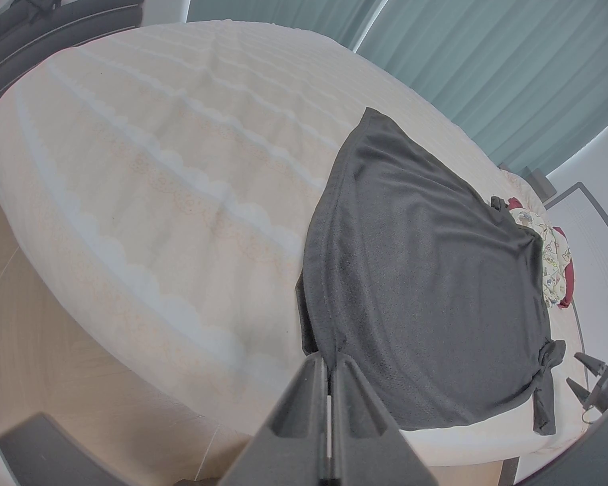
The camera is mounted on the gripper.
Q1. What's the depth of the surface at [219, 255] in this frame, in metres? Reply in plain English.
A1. The camera sees the surface at [219, 255] at a depth of 0.122 m.

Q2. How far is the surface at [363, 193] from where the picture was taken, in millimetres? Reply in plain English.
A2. The estimated depth of the surface at [363, 193] from the camera is 195 mm.

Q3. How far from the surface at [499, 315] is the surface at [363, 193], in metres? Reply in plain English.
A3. A straight line from the surface at [363, 193] to the surface at [499, 315] would be 0.244 m long.

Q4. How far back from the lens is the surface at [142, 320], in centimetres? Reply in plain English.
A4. The camera is separated from the surface at [142, 320] by 9.5 cm.

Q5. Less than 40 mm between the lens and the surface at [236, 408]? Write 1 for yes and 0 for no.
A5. 0

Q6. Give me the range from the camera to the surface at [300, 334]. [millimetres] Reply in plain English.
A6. From the viewpoint of this photo, the surface at [300, 334] is 114 mm away.

